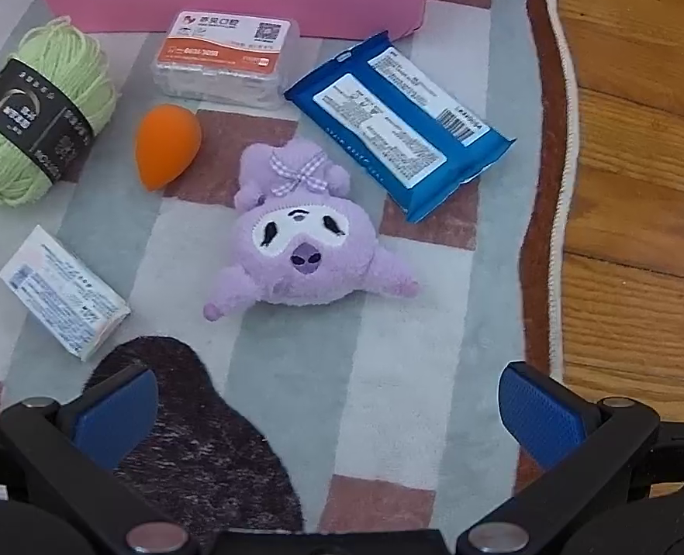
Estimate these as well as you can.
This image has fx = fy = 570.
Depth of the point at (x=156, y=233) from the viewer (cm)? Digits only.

33.0

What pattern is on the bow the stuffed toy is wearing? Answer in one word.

Gingham

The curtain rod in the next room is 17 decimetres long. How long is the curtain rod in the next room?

The curtain rod in the next room is 17 decimetres long.

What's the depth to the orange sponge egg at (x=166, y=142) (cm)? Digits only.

31.9

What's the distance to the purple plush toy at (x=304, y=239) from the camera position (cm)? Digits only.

28.6

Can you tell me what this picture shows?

A gripper is held over a patterned rug with a plush toy, yarn, an orange egg-shaped item and several packaged goods lying on it, beside a wooden floor.

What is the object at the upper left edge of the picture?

It is a skein of light green yarn with a black label.

